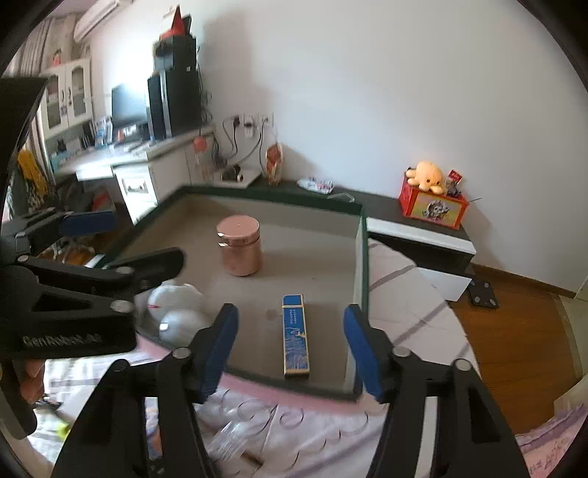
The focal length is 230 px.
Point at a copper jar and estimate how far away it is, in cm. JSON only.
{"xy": [239, 250], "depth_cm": 23.1}
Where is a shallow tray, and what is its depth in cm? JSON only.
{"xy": [362, 258], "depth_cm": 21.1}
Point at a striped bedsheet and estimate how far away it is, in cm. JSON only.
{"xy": [404, 305], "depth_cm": 21.7}
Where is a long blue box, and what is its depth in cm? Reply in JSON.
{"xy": [296, 336], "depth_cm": 17.7}
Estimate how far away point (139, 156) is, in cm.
74.6
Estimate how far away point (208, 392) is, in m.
0.07
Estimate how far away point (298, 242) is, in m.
0.30
